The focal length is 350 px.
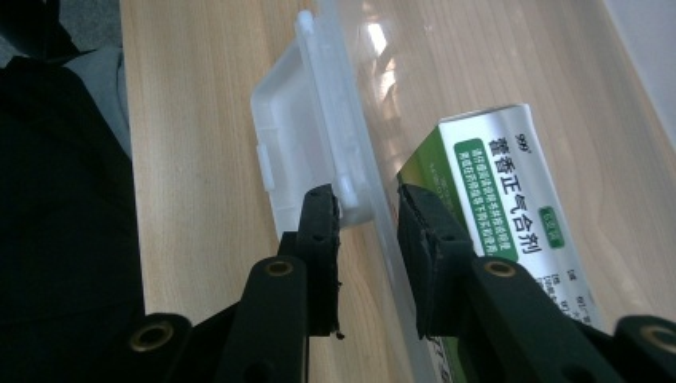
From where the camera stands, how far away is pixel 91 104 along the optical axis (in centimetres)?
28.3

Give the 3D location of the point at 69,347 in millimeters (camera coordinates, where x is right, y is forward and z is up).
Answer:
(-180, 231, -105)

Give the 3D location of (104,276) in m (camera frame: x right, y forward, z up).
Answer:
(-0.166, 0.246, -0.061)

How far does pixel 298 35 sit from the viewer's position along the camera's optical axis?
10.6cm

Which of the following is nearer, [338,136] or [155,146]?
[338,136]

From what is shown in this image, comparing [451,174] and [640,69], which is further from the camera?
[640,69]

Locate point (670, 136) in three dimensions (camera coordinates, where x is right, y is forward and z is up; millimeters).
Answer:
(194, 201, 32)

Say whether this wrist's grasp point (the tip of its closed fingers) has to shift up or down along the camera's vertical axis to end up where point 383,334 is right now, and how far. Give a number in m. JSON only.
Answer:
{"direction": "down", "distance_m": 0.068}

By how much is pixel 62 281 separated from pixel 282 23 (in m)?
0.226

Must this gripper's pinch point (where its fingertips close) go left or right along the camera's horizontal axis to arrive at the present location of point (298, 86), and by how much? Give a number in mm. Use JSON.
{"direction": "left", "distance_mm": 22}

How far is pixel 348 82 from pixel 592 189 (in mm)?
171

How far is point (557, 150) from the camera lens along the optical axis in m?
0.199

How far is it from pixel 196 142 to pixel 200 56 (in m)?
0.055

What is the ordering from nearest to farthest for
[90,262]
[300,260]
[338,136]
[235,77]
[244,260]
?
[300,260], [338,136], [244,260], [235,77], [90,262]

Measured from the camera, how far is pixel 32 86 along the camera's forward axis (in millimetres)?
273

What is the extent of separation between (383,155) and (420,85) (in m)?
0.050

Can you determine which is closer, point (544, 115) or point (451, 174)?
point (451, 174)

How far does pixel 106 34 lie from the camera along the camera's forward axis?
84.0 centimetres

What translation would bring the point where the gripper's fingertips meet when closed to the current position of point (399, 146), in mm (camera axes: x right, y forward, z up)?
(27, 87, 32)

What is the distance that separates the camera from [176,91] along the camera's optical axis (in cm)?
20.6

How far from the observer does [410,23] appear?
21.6 centimetres

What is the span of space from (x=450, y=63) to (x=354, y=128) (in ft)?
0.461

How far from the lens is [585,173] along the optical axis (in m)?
0.197

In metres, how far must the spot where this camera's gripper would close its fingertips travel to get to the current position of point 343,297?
0.086

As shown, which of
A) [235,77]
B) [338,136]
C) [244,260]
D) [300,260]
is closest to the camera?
[300,260]

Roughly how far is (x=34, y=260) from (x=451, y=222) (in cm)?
27.2

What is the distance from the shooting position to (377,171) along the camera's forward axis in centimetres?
9.1
